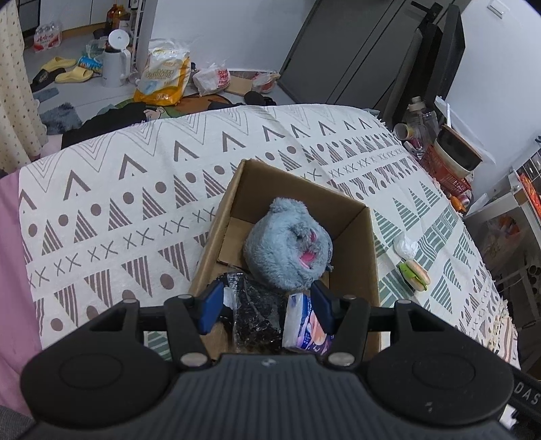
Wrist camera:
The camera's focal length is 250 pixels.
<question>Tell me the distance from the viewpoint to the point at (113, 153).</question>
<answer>About 0.301 m.</answer>
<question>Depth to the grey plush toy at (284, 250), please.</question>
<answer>Around 0.238 m.</answer>
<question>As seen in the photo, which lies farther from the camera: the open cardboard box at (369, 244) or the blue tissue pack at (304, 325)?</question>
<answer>The open cardboard box is further away.</answer>
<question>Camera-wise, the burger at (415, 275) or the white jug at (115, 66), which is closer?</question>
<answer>The burger is in front.</answer>
